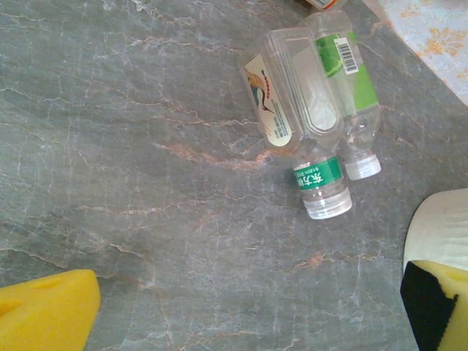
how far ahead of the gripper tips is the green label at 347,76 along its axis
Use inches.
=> 8.5
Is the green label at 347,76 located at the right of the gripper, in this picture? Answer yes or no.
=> Yes
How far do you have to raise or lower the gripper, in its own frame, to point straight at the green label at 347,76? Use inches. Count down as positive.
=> -0.8
